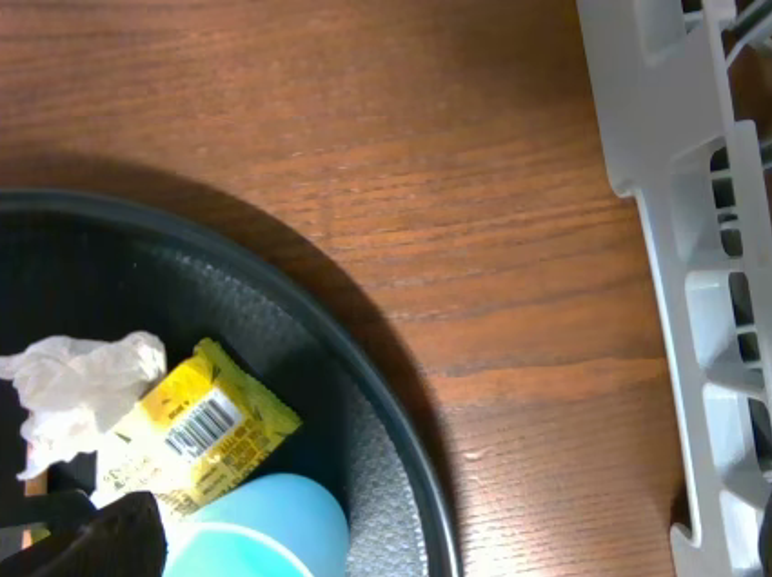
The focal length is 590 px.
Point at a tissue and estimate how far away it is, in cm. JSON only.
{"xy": [80, 380], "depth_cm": 22.7}
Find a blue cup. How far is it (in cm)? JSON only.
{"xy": [255, 572], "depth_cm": 26.3}
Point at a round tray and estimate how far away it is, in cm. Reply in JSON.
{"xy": [20, 265], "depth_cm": 26.0}
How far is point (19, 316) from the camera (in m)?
0.261
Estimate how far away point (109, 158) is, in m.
0.261
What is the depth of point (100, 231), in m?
0.255
